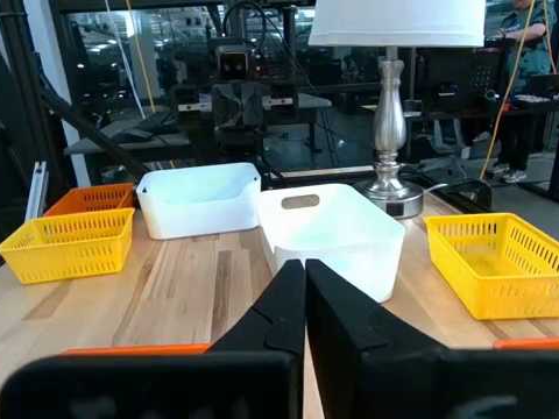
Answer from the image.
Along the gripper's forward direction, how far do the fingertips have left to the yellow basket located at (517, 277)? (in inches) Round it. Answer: 9in
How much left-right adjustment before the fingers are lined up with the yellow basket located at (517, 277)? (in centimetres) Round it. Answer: right: 22cm
